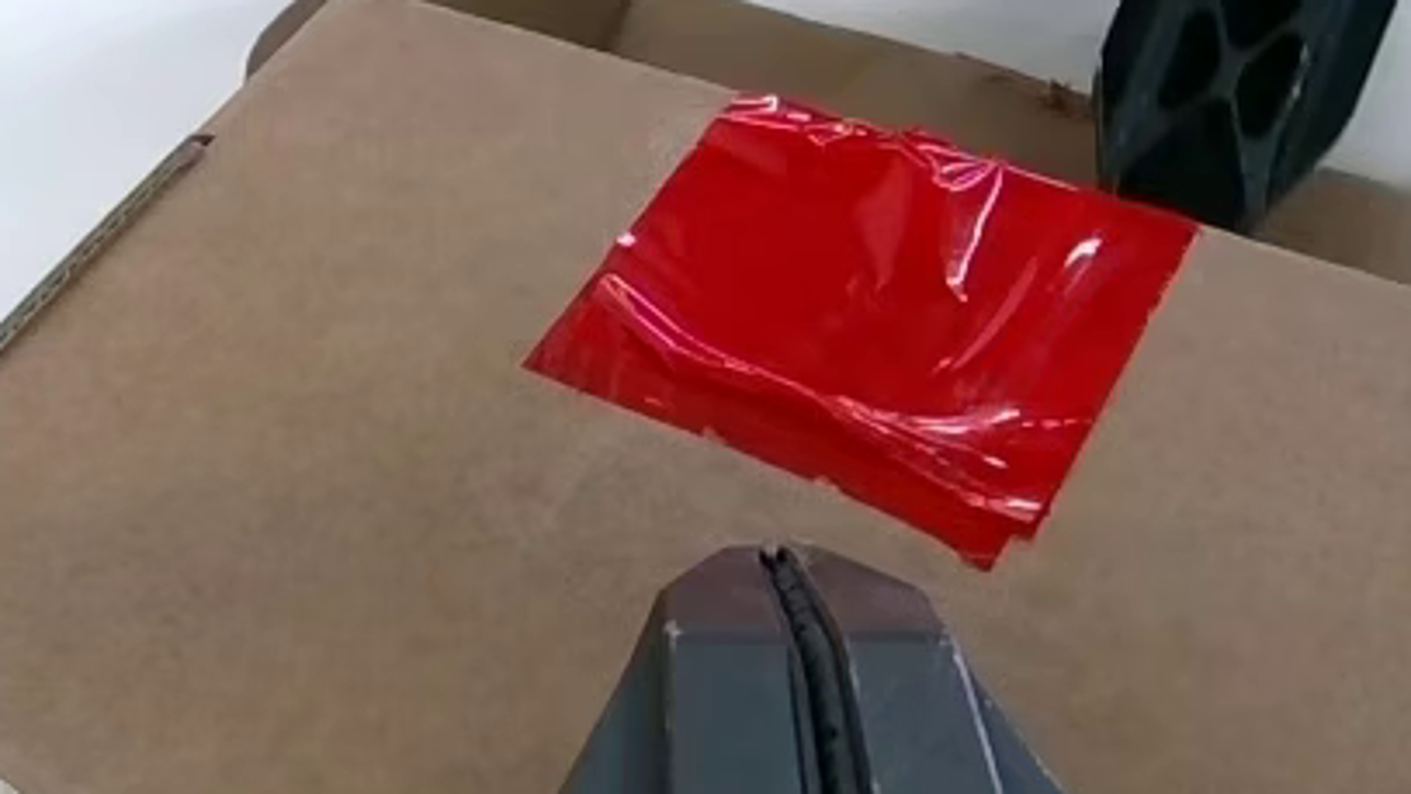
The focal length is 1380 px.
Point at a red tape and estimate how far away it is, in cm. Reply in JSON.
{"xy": [871, 317], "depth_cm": 12.0}
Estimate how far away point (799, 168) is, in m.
0.132
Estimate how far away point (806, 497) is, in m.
0.111
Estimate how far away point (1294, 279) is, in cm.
11.7
